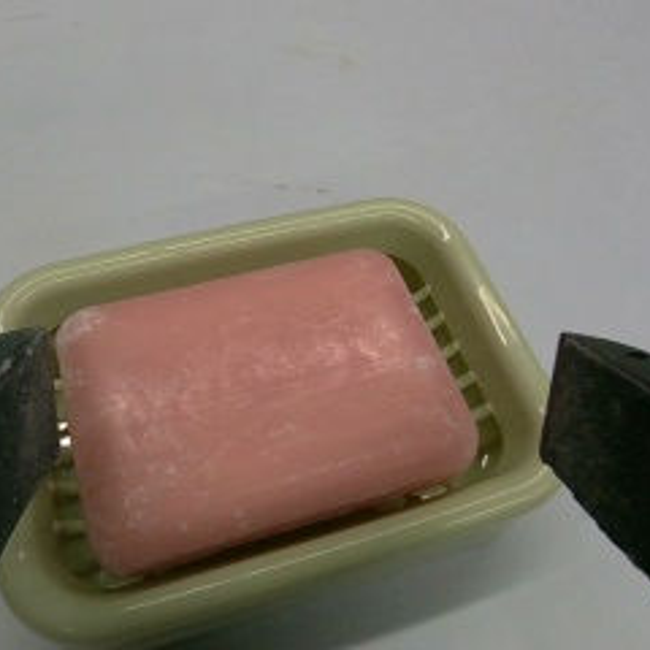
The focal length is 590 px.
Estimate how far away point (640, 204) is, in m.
0.202
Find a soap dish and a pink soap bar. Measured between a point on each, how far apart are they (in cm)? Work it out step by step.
Soap dish: pixel (88, 608), depth ≈ 10.5 cm
Pink soap bar: pixel (266, 407), depth ≈ 11.2 cm
Difference in the image plane ≈ 4.8 cm
Depth difference = 11.2 - 10.5 = 0.7 cm
Straight-line distance = sqrt(difference in the image plane^2 + depth difference^2) = sqrt(4.8^2 + 0.7^2) = 4.9 cm
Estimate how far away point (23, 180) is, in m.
0.197
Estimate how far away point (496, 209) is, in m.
0.198
